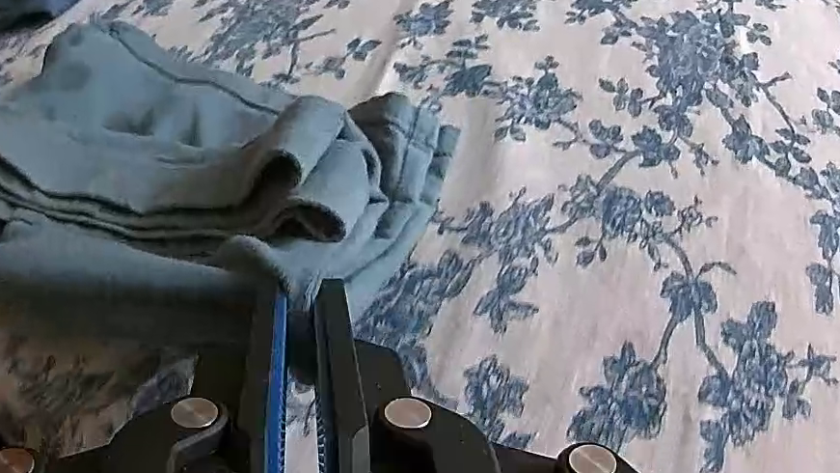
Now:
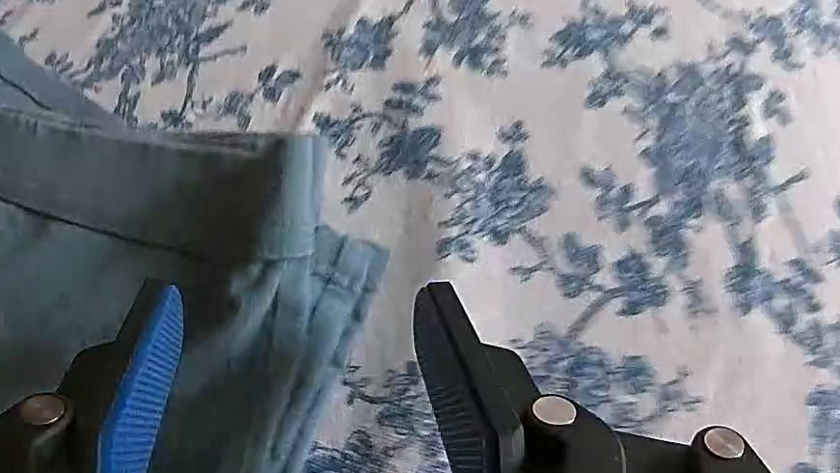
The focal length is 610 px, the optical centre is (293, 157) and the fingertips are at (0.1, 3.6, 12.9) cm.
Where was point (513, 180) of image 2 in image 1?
[549, 91]
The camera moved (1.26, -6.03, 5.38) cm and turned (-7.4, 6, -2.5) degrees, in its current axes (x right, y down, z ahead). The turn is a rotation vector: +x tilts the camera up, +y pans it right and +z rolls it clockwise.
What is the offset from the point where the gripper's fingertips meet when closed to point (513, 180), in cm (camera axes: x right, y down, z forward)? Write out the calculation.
Match in image 1: (549, 91)
Lens distortion: large, but it mostly cancels out here
Without the rotation = (549, 91) rotated by (7.4, -6, 2.5) degrees = (485, 24)
Parallax in y = 24 − 180 = -156 px
Pixels from centre = 24 − 157 = -133 px
Depth = (focal length × move down − pixels from centre × move ahead) / parallax = (610 × (-6.03) − (-133) × 5.38) / (-156) = (-3678.3 − (-715.54)) / (-156) = -2962.76 / (-156) = 19.0 cm
Right of the camera ≈ 7.2 cm
Down from the camera ≈ 0.8 cm
From the fingertips = (right, down, depth) − fingertips = (7.2, 0.8, 19.0) − (0.1, 3.6, 12.9) = (7.1, -2.8, 6.1) cm
Would closing now pinch that exact spot? no
